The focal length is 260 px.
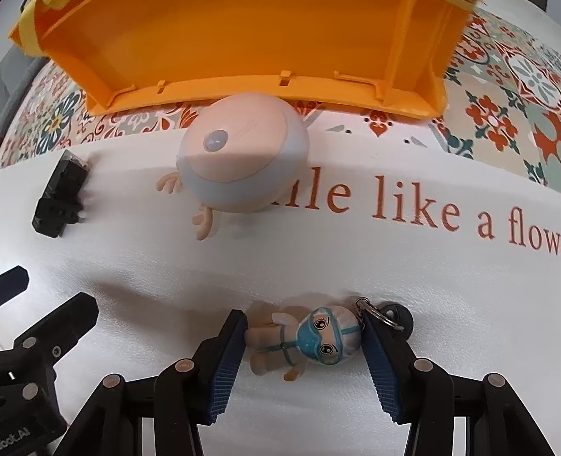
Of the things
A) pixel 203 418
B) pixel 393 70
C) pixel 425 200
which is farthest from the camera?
pixel 425 200

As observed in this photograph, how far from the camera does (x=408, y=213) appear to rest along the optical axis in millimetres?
129

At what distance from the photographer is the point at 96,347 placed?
0.14 metres

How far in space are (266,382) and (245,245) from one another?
74 mm

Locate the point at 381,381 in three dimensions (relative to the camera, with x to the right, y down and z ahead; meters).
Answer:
(0.036, 0.056, 0.078)

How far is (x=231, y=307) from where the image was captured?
5.19 inches

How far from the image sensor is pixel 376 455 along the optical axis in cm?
9.7

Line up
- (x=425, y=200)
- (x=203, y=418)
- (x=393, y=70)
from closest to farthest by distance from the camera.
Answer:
(x=203, y=418) → (x=393, y=70) → (x=425, y=200)

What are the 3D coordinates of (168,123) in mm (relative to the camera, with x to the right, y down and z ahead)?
(-84, -79, 172)

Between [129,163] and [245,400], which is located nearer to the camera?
[245,400]

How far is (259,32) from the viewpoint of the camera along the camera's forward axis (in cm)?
11.2

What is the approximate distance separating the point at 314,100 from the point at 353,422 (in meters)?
0.18

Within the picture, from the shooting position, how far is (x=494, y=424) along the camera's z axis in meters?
0.04

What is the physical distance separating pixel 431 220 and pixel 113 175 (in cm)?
22.0

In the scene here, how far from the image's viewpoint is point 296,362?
10.9 cm

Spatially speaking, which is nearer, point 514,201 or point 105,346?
point 514,201

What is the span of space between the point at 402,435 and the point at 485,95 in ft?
0.81

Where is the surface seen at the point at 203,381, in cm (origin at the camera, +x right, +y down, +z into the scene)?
(-2.6, 4.8, 7.1)

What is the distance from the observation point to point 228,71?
0.483 feet

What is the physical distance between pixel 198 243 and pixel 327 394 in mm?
108

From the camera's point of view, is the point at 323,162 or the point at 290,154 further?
the point at 323,162

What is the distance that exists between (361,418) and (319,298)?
0.07 meters

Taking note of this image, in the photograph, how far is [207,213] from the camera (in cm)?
13.1
